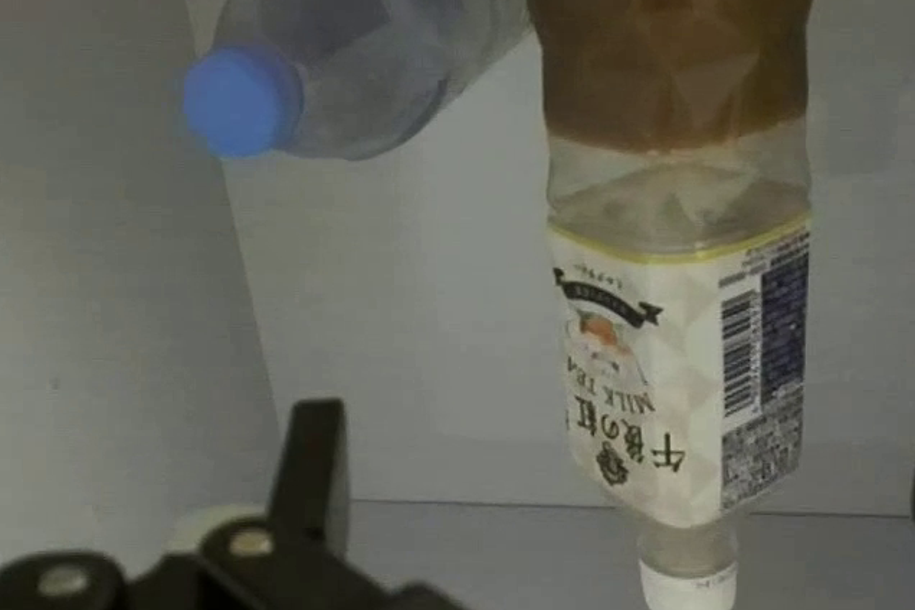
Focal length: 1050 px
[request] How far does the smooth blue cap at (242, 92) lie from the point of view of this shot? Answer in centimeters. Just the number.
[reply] 29.1
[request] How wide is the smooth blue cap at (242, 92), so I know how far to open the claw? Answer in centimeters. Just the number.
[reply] 3.3
